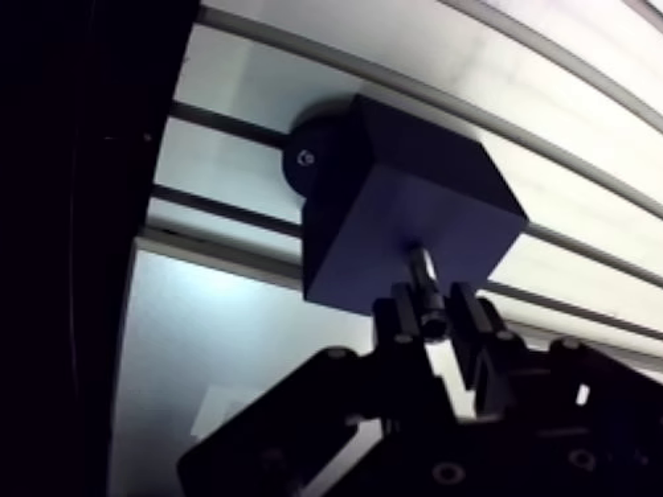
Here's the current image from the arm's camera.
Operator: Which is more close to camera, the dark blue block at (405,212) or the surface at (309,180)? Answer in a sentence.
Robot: Weighing the dark blue block at (405,212) against the surface at (309,180) for camera distance, the nearer is the dark blue block at (405,212).
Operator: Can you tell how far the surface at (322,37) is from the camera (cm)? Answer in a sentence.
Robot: The depth of the surface at (322,37) is 21.9 cm.
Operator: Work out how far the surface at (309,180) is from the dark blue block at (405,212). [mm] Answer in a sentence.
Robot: A straight line from the surface at (309,180) to the dark blue block at (405,212) would be 71 mm long.
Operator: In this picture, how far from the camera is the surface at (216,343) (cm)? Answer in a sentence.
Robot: The surface at (216,343) appears at a camera distance of 32.4 cm.
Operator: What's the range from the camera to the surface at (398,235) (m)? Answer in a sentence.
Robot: The distance between the lens and the surface at (398,235) is 0.205 m.
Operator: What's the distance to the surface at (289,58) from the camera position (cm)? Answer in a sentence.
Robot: The surface at (289,58) appears at a camera distance of 22.4 cm.
